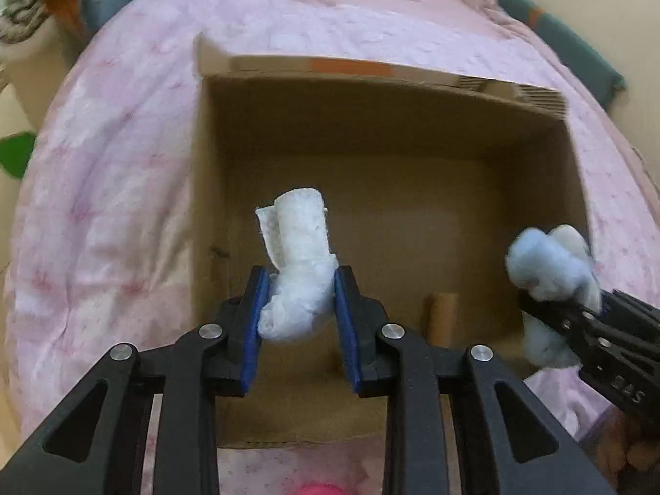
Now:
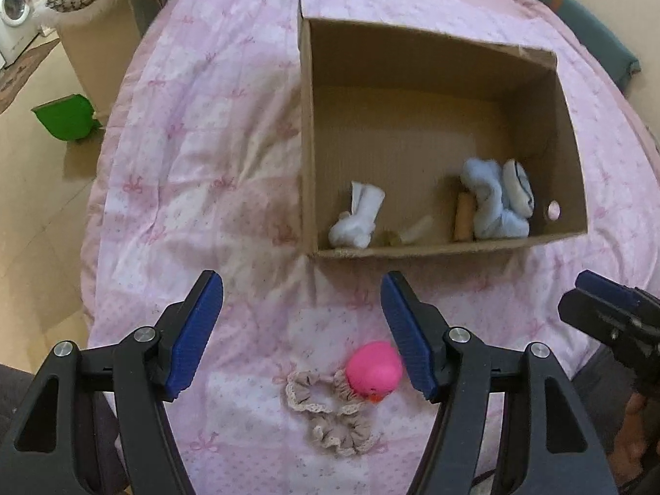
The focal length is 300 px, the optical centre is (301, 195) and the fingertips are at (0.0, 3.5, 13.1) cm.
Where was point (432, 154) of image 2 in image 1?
[397, 243]
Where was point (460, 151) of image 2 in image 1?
[437, 237]
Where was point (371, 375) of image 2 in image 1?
out of view
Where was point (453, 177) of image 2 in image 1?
[428, 275]
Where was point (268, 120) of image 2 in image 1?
[188, 200]
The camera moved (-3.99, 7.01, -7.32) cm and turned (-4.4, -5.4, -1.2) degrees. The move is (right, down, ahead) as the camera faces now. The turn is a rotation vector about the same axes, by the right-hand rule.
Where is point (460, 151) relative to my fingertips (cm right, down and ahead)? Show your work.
In image 1: (437, 237)
Lens distortion: too large to triangulate
Depth by eye ≈ 30.6 cm
Right of the camera ≈ 18.2 cm
Down from the camera ≈ -5.0 cm
Offset = (right, down, depth) − fingertips = (18.2, -5.0, 30.6) − (0.0, 3.5, 13.1) = (18.2, -8.5, 17.5) cm
Between the fingers? no
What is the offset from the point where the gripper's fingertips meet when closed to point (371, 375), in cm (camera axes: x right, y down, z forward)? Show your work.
In image 1: out of view, so can't triangulate
Depth by eye ≈ 18.7 cm
Right of the camera ≈ 5.1 cm
Down from the camera ≈ 13.1 cm
Offset = (right, down, depth) − fingertips = (5.1, 13.1, 18.7) − (0.0, 3.5, 13.1) = (5.1, 9.6, 5.6) cm
Between the fingers? no
